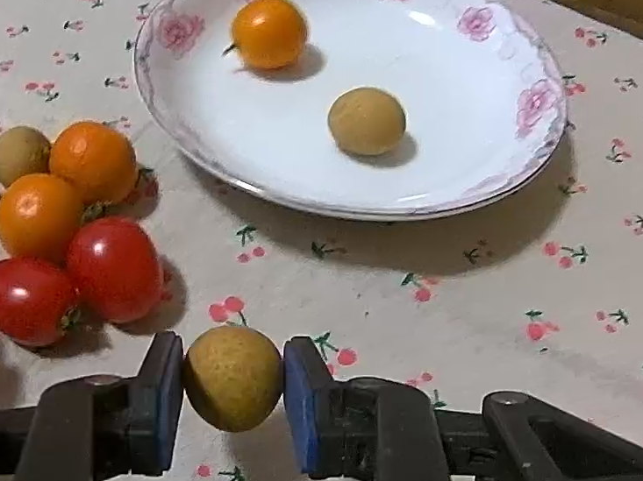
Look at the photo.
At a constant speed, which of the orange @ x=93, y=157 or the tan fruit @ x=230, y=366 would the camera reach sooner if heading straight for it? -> the tan fruit
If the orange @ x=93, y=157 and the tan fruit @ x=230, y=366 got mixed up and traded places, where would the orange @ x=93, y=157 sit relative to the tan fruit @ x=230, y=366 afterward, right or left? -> right
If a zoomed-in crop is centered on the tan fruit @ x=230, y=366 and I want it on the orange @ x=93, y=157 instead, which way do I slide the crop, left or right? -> left
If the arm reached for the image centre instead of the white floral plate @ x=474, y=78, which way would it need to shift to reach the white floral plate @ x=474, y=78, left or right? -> right
